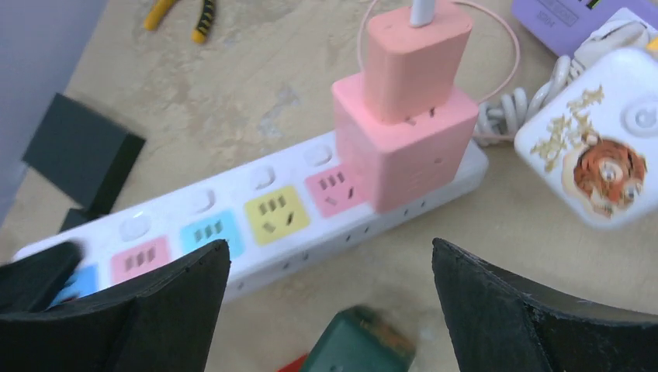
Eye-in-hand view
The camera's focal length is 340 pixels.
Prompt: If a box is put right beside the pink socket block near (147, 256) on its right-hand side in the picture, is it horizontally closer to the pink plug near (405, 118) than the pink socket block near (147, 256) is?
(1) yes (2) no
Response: (1)

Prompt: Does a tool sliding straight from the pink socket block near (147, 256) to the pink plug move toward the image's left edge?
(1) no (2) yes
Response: (1)

